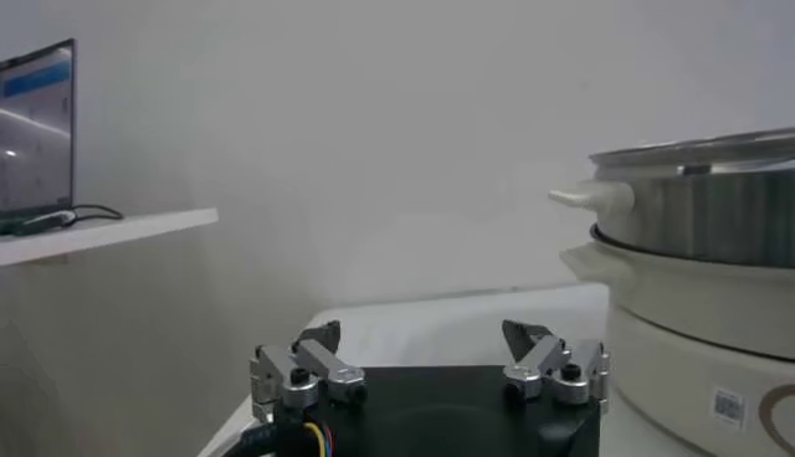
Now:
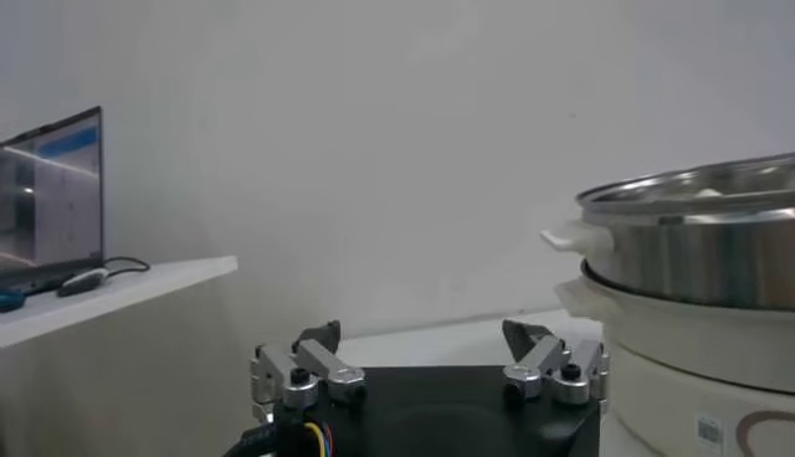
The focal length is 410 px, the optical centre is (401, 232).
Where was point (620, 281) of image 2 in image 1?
[635, 242]
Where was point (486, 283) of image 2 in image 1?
[479, 258]
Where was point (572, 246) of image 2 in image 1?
[586, 202]
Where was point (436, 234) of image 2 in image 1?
[431, 204]
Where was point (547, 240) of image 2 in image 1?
[557, 197]
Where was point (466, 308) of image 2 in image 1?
[457, 283]
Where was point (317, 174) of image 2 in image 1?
[309, 134]
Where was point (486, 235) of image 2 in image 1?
[483, 208]
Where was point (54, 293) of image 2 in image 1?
[12, 235]
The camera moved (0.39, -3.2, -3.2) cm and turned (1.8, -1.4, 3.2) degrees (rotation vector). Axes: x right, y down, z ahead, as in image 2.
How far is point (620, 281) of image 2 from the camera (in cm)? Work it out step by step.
Same point in image 1: (635, 242)
Lens distortion: small
Without the rotation = (635, 242) rotated by (-1.8, 1.4, -3.2) degrees = (649, 242)
Parallax in y = 242 - 281 = -39 px
Pixels from centre = 242 - 232 = 10 px
Depth = (focal length * move down - pixels from centre * move ahead) / parallax = (410 * (-3.2) - 10 * (-3.2)) / (-39) = (-1312 - (-32)) / (-39) = -1280 / (-39) = 32.8 cm
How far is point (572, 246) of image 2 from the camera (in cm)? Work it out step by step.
Same point in image 1: (586, 202)
Lens distortion: small
Without the rotation = (586, 202) rotated by (-1.8, 1.4, -3.2) degrees = (596, 204)
Parallax in y = 204 - 246 = -42 px
Pixels from centre = 204 - 232 = -28 px
Depth = (focal length * move down - pixels from centre * move ahead) / parallax = (410 * (-3.2) - (-28) * (-3.2)) / (-42) = (-1312 - 89.6) / (-42) = -1401.6 / (-42) = 33.4 cm
